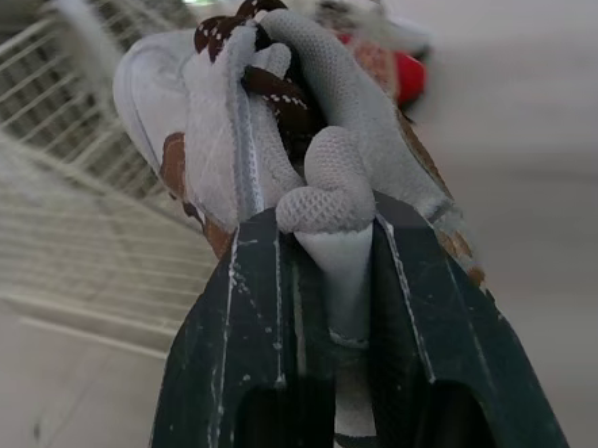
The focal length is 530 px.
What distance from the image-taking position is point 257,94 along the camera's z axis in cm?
10.3

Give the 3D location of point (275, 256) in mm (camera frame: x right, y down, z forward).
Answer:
(-3, 4, 68)

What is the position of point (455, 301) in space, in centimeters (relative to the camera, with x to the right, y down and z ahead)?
(1.8, 0.9, 6.5)

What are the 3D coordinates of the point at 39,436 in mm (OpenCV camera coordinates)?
(-141, 116, 296)

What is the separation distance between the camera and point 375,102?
111 millimetres

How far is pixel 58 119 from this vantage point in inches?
11.41

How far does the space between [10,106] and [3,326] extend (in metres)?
0.168

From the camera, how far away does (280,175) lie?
0.093 m

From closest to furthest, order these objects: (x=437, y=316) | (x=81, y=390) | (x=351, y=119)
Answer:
1. (x=437, y=316)
2. (x=351, y=119)
3. (x=81, y=390)

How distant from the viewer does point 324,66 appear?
0.107 meters

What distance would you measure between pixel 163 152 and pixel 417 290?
9.2 cm

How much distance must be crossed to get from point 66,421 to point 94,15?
22.1 cm

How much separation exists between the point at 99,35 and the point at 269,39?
205 mm

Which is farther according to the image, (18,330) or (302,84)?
(18,330)

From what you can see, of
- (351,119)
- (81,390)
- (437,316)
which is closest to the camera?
(437,316)

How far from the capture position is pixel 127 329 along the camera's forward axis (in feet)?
1.096

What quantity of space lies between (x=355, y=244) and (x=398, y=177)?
0.040 m

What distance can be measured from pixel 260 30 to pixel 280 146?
27 millimetres

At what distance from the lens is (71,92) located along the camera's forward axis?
288 mm

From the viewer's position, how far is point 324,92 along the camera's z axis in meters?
0.106

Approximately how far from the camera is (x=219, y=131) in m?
0.102

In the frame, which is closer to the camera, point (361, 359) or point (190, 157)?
point (361, 359)

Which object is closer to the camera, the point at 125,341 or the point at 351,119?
the point at 351,119
